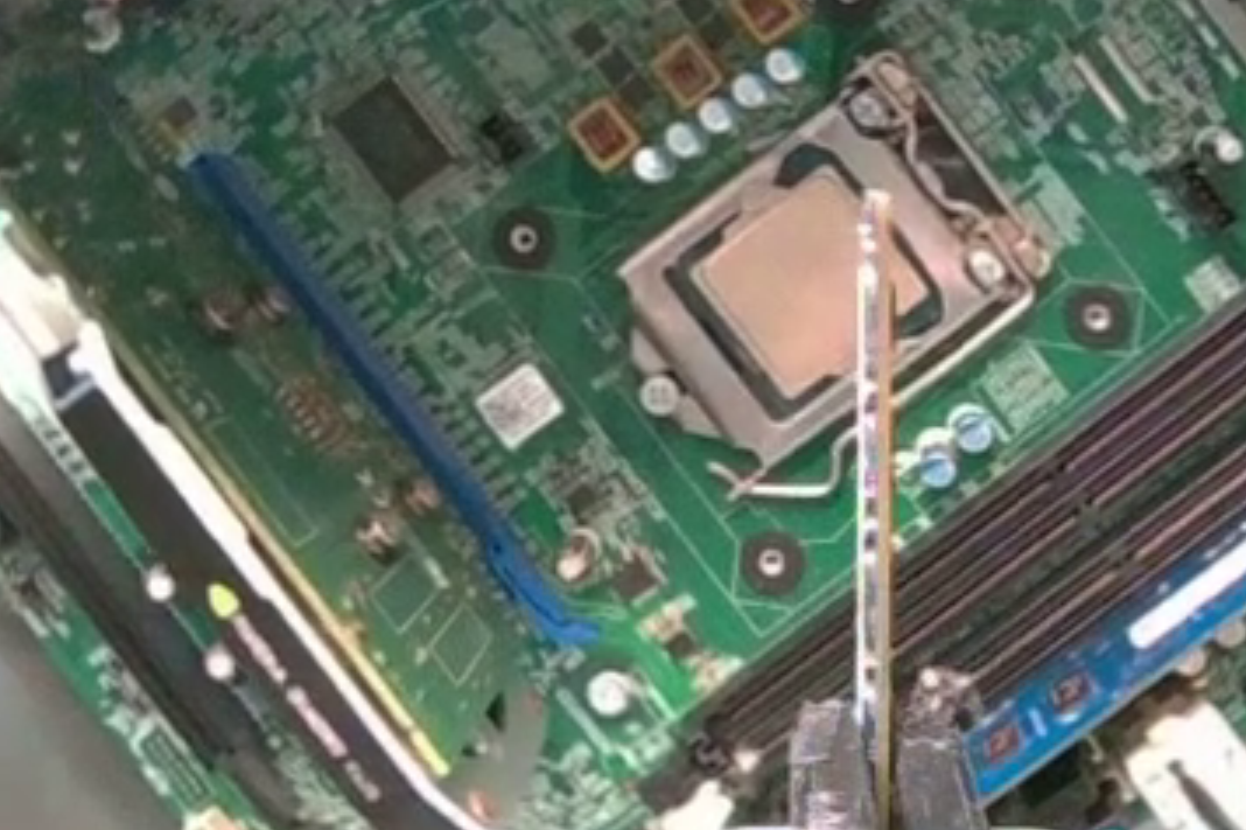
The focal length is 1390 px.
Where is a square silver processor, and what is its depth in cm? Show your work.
Pixel: (743, 292)
Endpoints: (684, 398), (974, 161)
Apparent span = sqrt((974 - 684)^2 + (398 - 161)^2) = 375 px
Physical span: about 6.8 cm
Distance = focal length * physical span / apparent span = 1390 * 6.8 / 375 = 25.2 cm
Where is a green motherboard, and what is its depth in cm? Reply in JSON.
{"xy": [449, 204], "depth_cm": 25.6}
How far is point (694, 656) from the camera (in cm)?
25.8
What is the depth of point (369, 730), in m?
0.19
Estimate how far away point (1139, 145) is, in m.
0.25
